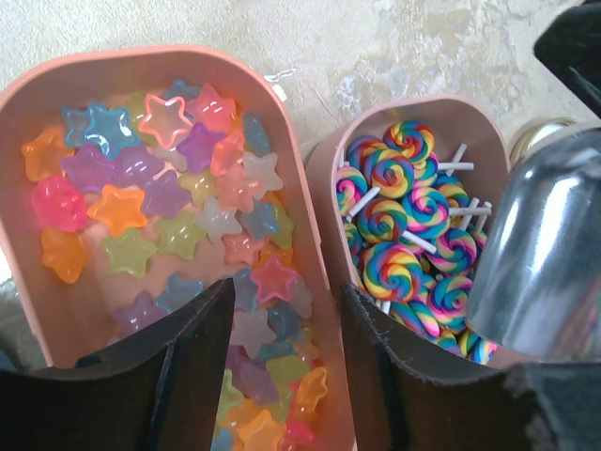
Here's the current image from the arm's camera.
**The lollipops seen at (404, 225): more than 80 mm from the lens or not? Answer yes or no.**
yes

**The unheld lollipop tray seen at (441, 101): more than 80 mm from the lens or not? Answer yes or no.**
yes

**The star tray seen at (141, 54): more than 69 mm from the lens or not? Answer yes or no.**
yes

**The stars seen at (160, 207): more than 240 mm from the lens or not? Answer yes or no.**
no

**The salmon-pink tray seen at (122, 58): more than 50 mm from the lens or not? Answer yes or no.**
yes

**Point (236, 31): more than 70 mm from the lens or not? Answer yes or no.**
yes

